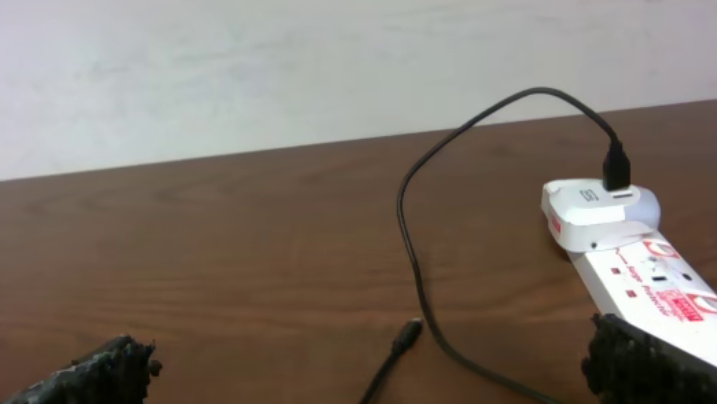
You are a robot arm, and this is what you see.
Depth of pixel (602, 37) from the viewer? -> 53.5 cm
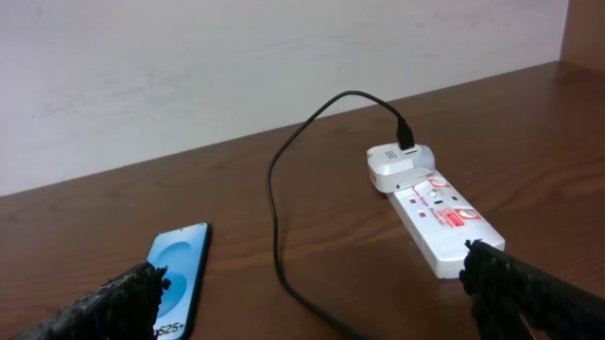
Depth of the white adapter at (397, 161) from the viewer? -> 32.4 cm
